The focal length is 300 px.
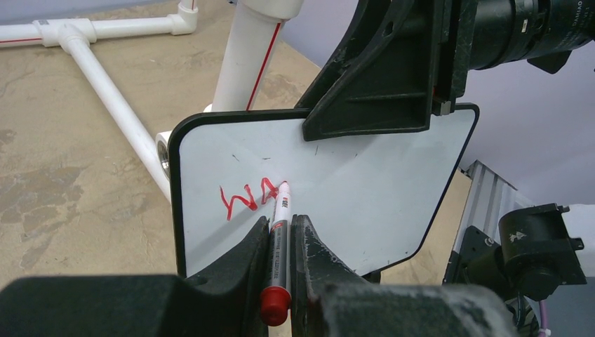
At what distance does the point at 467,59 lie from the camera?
0.575 ft

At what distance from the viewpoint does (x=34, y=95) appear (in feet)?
1.226

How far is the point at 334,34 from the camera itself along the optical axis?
655mm

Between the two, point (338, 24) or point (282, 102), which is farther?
point (338, 24)

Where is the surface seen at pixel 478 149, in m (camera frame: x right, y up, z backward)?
(0.366, 0.046, -0.623)

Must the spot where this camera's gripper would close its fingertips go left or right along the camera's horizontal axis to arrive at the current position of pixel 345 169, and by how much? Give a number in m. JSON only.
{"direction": "right", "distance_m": 0.043}

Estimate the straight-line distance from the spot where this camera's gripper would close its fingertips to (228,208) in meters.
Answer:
0.072

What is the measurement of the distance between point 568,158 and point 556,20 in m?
0.494

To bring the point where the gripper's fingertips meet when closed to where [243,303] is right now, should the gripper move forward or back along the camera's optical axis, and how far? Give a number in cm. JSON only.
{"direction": "back", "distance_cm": 9.6}

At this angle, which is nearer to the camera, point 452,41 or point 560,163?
point 452,41

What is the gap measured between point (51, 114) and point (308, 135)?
0.356 meters

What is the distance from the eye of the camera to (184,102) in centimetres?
45.4

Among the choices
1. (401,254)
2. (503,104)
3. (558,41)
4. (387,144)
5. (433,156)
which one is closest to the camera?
(558,41)

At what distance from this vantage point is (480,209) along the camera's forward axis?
1.791 ft

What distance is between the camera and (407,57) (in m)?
0.177

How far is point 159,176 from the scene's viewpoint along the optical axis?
1.118ft

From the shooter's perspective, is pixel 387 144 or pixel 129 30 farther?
pixel 129 30

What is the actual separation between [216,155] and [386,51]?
0.118 meters

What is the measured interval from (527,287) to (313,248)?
36.5cm

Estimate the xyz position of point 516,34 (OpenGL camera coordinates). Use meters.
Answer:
(0.130, 0.083, -0.181)

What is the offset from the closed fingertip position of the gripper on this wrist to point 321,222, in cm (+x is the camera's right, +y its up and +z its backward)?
(2.4, -2.0, -11.5)

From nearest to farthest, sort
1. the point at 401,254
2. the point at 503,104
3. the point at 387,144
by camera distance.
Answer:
the point at 387,144
the point at 401,254
the point at 503,104

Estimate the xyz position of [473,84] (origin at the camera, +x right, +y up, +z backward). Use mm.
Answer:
(321, 162, -559)

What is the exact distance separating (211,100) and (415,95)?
0.370 meters

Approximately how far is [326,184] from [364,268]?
0.498ft

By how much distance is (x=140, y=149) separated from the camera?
354 millimetres

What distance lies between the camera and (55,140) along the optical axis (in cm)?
34.8
